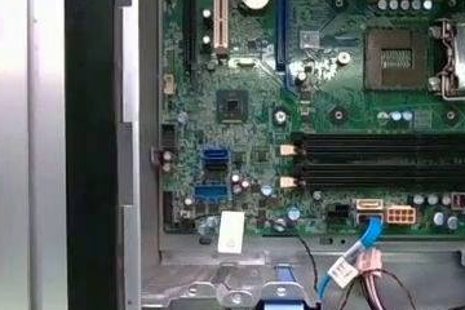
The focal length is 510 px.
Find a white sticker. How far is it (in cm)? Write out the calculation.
Position in the image: (233, 221)
Edge pixels: (229, 252), (233, 211)
Size in the image = sqrt((233 - 229)^2 + (252 - 211)^2) = 41 px
True size: about 2.4 cm
Distance = focal length * true size / size in the image = 510 * 2.4 / 41 = 29.9 cm
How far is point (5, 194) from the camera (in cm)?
36.8
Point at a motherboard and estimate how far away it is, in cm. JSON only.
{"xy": [308, 120], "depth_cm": 34.2}
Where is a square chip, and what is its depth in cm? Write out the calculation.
Position in the image: (397, 52)
Edge pixels: (366, 59), (425, 59)
Size in the image = 425 - 366 = 59 px
True size: about 3.9 cm
Distance = focal length * true size / size in the image = 510 * 3.9 / 59 = 33.7 cm
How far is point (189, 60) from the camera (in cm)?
33.9
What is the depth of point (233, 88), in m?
0.34
